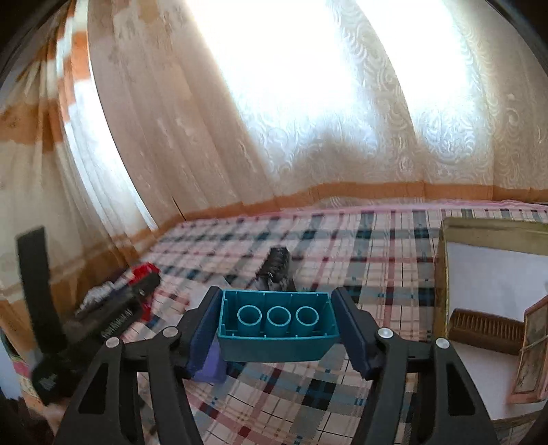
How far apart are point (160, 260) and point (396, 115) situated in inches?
20.64

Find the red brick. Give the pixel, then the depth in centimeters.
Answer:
(142, 274), 19.2 centimeters

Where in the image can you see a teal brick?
(277, 325)

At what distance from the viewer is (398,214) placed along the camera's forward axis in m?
0.283

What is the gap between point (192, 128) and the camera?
376 millimetres

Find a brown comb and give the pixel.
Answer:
(485,330)

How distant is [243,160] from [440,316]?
1.249 ft

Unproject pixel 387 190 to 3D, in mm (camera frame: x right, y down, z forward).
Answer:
(186, -77, 312)

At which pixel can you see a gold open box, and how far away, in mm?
(442, 274), 129 mm

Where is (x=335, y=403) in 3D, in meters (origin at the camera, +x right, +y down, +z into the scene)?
(0.044, 0.125, 0.115)

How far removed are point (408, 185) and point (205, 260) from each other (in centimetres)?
37.2

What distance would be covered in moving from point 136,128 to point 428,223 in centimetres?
67.2

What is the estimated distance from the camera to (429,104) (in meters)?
0.192

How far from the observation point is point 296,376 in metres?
0.146

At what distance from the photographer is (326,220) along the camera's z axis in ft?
1.107

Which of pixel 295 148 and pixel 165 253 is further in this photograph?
pixel 165 253

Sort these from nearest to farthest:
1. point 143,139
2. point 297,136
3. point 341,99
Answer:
point 341,99
point 297,136
point 143,139

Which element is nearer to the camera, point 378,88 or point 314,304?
point 314,304

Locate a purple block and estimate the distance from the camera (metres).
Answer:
(214, 363), 0.157 metres

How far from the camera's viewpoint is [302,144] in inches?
13.57

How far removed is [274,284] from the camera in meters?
0.193

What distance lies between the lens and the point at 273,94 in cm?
28.8
